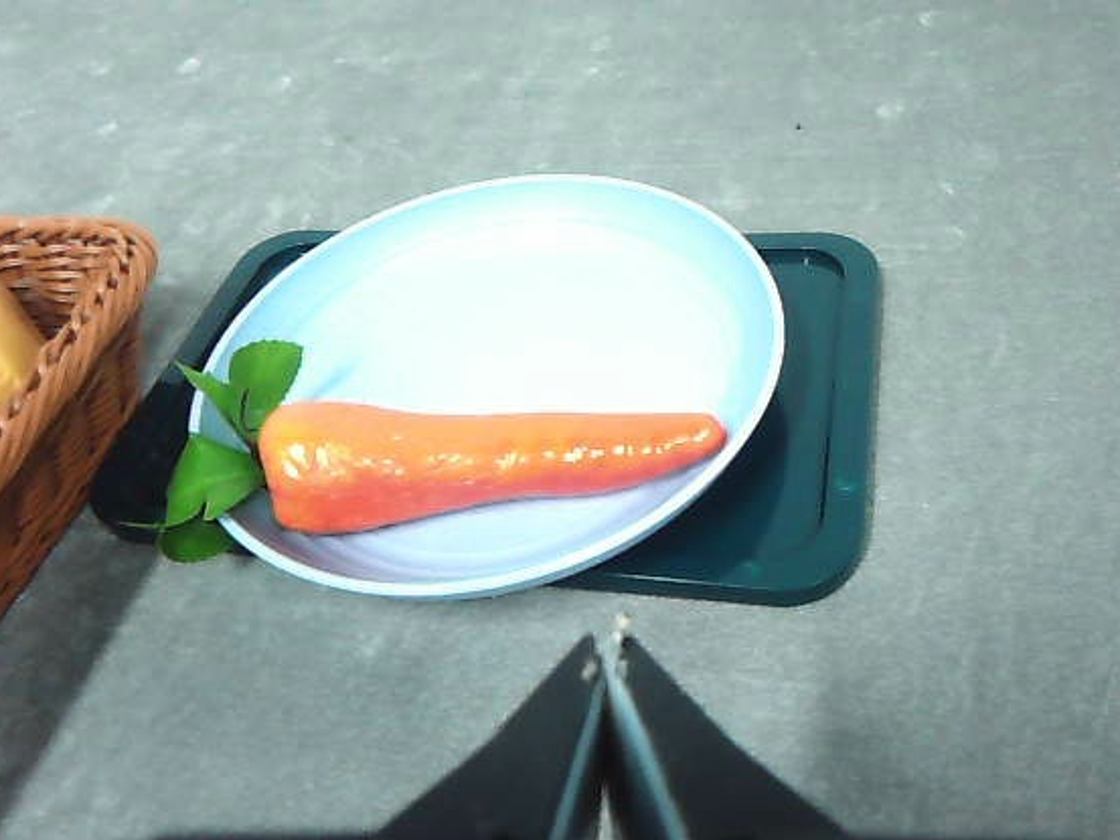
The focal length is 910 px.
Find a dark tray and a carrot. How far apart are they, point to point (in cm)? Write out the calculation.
Dark tray: pixel (772, 535), depth: about 27.4 cm
Carrot: pixel (349, 466), depth: about 26.6 cm
Gap in the image plane: about 12.6 cm
Depth gap = 27.4 - 26.6 = 0.8 cm
Straight-line distance = sqrt(gap in the image plane^2 + depth gap^2) = sqrt(12.6^2 + 0.8^2) = 12.6 cm
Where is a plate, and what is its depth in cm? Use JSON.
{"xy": [529, 292], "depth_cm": 35.3}
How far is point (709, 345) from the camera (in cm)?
31.3
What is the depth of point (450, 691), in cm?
26.4
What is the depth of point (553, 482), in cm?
27.5
